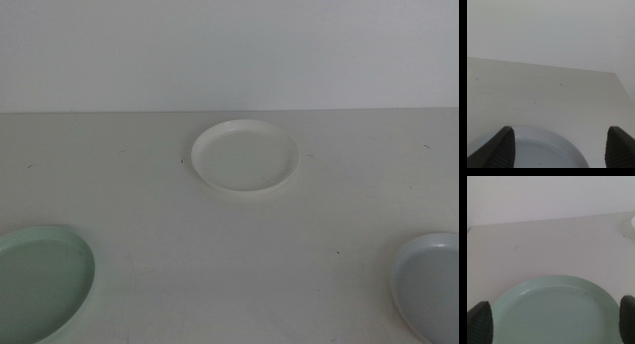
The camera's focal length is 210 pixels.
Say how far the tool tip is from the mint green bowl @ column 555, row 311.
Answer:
21.0 centimetres
